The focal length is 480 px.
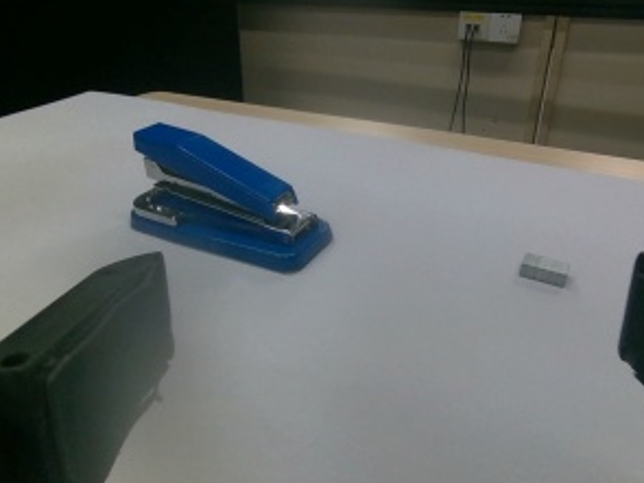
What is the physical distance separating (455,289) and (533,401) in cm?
7.5

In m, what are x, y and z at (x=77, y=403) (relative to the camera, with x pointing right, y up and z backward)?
(-0.032, -0.021, -0.065)

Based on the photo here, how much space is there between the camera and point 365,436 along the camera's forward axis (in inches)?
6.96

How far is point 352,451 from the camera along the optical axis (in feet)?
0.56

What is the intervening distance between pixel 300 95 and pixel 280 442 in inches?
63.27

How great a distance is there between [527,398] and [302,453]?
91mm

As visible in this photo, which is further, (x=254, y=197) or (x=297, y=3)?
(x=297, y=3)

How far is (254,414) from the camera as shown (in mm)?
189

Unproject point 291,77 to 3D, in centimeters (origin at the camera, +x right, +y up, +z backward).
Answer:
(-10.3, 56.9, -165.1)

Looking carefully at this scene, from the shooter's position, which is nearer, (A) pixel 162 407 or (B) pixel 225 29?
(A) pixel 162 407

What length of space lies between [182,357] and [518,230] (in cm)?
20.8

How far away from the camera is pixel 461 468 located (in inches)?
6.39

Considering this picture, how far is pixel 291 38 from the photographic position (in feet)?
5.19

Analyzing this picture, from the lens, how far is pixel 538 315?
224 millimetres

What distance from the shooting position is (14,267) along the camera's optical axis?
0.29 meters

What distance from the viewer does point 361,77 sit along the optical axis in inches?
60.63

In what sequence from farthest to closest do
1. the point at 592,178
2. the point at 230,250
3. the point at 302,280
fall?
1. the point at 592,178
2. the point at 230,250
3. the point at 302,280

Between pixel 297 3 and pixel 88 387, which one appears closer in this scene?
pixel 88 387

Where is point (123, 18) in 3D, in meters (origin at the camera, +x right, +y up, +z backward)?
(-0.418, 0.471, -1.019)

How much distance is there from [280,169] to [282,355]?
0.21m

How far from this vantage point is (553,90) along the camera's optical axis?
132.8 cm

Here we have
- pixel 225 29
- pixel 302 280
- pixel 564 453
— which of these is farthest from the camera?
pixel 225 29

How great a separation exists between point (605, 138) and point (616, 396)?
139.4 cm
